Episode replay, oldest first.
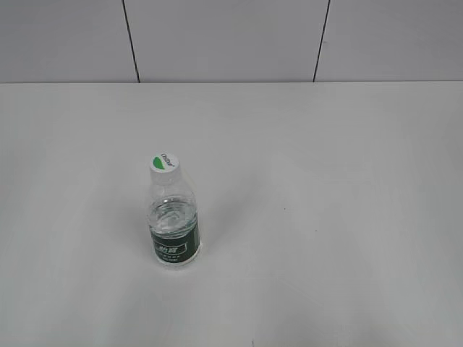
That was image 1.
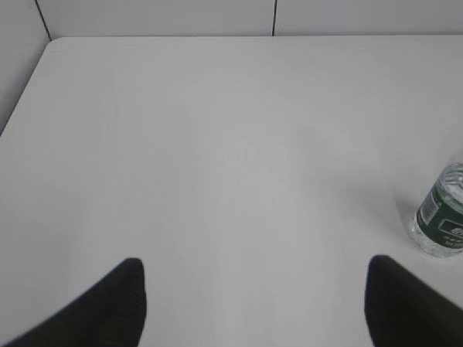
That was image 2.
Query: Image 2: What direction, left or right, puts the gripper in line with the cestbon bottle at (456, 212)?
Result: right
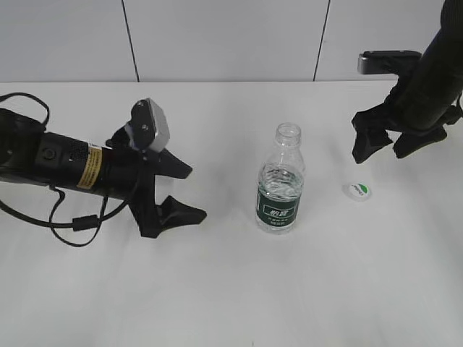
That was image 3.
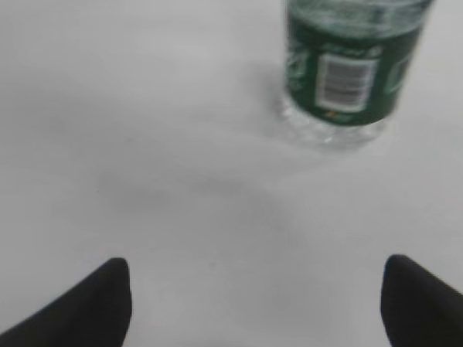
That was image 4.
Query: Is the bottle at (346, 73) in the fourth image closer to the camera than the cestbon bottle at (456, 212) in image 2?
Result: yes
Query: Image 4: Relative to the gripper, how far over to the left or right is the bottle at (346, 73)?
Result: right 4.6 cm
